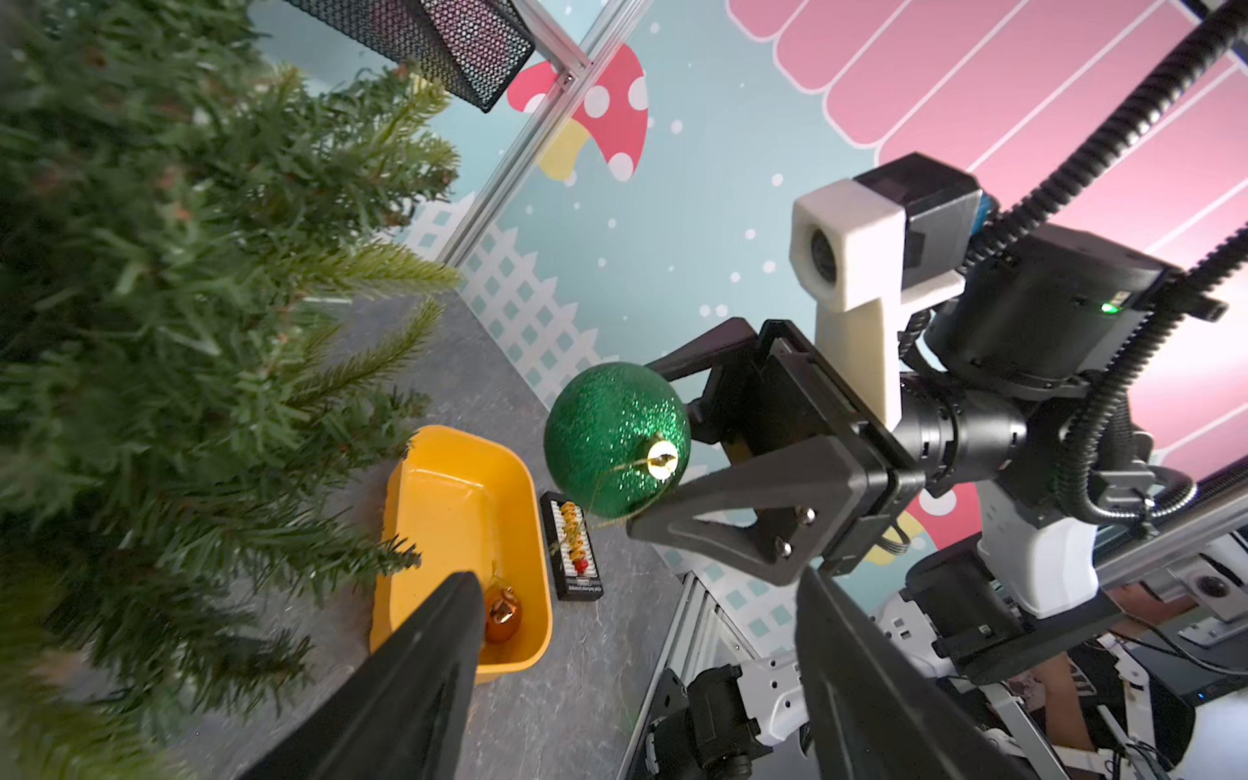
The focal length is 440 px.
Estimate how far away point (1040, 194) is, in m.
0.136
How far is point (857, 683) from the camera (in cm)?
7.0
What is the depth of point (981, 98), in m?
0.561
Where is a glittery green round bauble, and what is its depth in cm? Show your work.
Pixel: (617, 410)
Opposite edges: (554, 479), (677, 394)
Size in the image = √((677 - 554)² + (479 - 394)²) = 150 px
Actual size ≈ 5.2 cm
Depth = focal length × actual size / size in the image = 440 × 5.2 / 150 = 15.3 cm
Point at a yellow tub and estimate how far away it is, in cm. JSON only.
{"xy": [461, 496], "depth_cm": 55.0}
